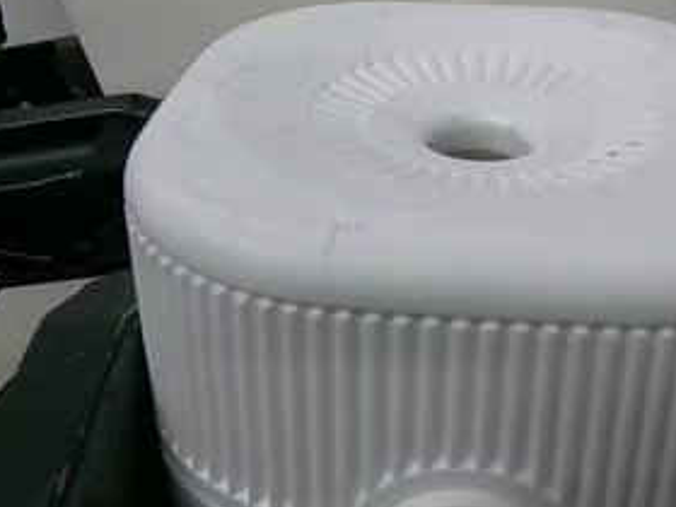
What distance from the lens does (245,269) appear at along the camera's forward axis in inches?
2.47

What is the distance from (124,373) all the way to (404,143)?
0.028 meters

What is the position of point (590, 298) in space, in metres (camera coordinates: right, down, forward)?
(0.016, 0.003, 0.060)

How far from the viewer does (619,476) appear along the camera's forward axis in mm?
64

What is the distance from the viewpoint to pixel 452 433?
6.4 centimetres

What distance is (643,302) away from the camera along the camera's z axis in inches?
2.36

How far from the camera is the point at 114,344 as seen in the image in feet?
0.252

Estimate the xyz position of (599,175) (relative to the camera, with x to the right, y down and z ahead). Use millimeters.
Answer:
(20, -6, 70)

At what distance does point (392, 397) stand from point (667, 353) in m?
0.018

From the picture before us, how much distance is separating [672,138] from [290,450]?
0.127ft

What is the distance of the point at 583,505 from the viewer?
6.6 centimetres

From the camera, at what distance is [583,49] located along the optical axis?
9.2 centimetres

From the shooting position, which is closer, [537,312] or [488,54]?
[537,312]

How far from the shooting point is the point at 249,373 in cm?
6.6

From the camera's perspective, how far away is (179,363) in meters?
0.070

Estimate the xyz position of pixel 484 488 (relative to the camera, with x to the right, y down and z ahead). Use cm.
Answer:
(1.0, 1.6, 6.5)

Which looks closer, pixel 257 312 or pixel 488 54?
pixel 257 312

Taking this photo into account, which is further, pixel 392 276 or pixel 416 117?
pixel 416 117

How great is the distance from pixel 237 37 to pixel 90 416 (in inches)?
1.67
